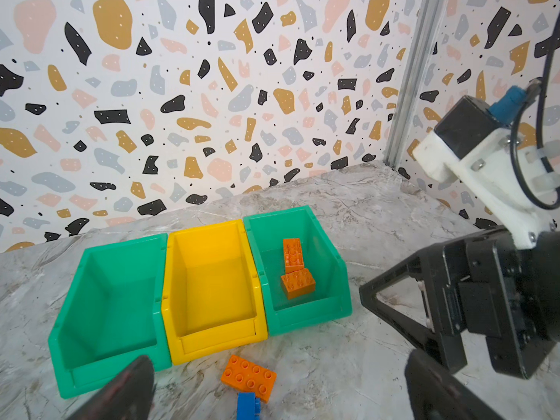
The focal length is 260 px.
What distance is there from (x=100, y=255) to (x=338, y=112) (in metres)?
0.586

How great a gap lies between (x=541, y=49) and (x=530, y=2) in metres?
0.080

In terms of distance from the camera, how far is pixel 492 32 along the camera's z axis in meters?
0.527

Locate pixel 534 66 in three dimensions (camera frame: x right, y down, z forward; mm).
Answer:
(464, -244, 480)

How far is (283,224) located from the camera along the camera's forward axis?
0.458 m

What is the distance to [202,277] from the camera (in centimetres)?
43.4

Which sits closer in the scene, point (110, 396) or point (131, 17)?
point (110, 396)

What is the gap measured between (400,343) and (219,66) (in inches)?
21.24

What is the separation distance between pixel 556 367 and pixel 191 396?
469mm

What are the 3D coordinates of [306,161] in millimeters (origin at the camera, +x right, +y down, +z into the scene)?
(70, -119, 699)

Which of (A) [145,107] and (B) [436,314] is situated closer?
(B) [436,314]

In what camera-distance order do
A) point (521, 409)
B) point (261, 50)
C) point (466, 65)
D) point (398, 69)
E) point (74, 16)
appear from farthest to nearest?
point (398, 69)
point (466, 65)
point (261, 50)
point (74, 16)
point (521, 409)

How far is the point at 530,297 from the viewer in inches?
5.26

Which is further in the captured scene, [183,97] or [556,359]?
[183,97]

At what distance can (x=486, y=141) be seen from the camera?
0.492 feet

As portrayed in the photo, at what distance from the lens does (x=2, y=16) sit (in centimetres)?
36.8

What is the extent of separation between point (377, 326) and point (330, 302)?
0.083 m

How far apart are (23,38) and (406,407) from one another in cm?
70.0

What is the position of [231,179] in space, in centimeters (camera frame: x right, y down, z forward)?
(-12.0, -6.9, 63.7)

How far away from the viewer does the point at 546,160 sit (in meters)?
0.151

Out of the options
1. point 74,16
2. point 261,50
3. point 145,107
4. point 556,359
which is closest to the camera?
point 556,359

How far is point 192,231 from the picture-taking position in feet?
1.360

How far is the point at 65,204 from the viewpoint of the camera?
0.516 meters
